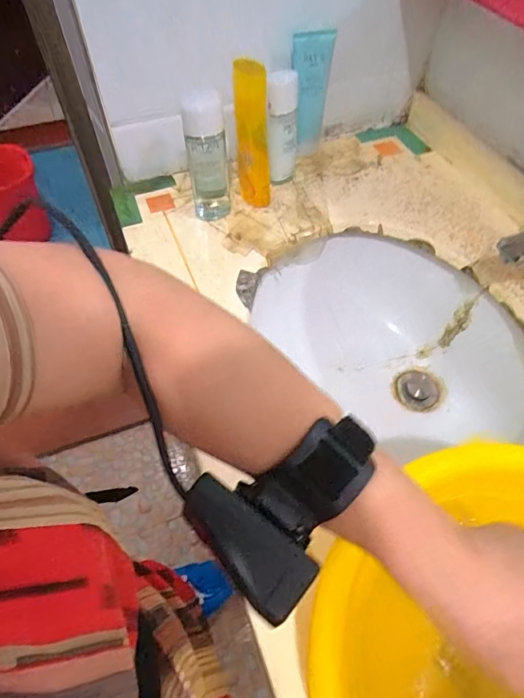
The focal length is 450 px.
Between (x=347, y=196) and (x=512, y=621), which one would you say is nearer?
(x=512, y=621)

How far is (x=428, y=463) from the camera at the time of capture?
0.325m

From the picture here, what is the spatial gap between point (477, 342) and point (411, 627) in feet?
1.386

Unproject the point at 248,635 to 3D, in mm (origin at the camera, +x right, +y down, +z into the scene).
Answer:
(-31, 644, 1000)

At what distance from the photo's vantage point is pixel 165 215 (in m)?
0.644

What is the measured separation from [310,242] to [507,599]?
0.511 metres

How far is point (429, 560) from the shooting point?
0.200 metres

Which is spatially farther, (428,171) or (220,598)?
(220,598)

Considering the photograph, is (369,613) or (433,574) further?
(369,613)

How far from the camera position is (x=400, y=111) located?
0.776 m

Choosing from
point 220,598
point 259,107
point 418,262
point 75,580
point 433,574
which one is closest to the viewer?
point 75,580

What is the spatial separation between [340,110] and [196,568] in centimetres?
99.0

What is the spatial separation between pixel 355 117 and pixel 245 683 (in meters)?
1.146

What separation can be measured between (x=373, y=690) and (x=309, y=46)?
700 millimetres

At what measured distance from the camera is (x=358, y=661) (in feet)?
1.031

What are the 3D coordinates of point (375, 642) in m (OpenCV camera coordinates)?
(0.082, 0.212, 0.321)

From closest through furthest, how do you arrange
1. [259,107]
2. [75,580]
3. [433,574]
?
[75,580], [433,574], [259,107]

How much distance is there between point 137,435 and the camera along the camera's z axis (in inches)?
48.93

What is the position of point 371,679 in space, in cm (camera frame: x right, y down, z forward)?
(7.6, 23.0, 30.8)

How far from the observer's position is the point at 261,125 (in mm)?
578

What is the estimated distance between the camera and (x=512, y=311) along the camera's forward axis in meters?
0.547

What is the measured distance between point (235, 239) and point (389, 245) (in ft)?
0.707

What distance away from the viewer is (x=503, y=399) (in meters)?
0.631
